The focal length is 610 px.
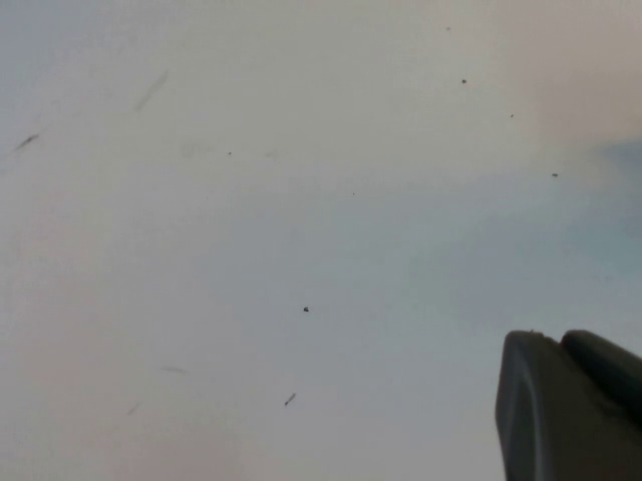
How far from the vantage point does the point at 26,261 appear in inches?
12.86

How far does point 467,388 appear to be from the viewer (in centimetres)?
25.1

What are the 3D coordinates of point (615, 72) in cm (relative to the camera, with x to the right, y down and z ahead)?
(20.2, -12.4, 41.8)

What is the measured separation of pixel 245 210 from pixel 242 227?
14mm

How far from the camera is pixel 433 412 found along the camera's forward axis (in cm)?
24.4

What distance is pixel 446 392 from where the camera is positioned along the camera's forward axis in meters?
0.250

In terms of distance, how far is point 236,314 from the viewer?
0.949 ft

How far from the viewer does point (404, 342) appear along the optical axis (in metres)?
0.269

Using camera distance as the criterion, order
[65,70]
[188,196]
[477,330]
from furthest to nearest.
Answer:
[65,70] > [188,196] > [477,330]

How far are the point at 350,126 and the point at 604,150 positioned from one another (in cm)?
15.2

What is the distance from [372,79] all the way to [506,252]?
190 mm

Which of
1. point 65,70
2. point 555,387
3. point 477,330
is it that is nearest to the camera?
point 555,387

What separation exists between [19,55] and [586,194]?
44.3cm

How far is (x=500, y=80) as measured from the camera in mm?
422

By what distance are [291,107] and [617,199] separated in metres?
0.212

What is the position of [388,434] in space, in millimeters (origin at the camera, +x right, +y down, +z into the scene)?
(28, 71, 239)

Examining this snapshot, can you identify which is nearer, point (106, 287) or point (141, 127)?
point (106, 287)

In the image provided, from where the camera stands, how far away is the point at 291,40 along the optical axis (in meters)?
0.488

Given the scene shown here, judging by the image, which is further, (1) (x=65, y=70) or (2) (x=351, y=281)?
(1) (x=65, y=70)

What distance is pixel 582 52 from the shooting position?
1.444 ft

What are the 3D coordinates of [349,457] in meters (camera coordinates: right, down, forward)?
(0.012, 0.078, 0.233)

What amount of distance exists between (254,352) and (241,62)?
0.901 ft

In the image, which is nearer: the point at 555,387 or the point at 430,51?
the point at 555,387
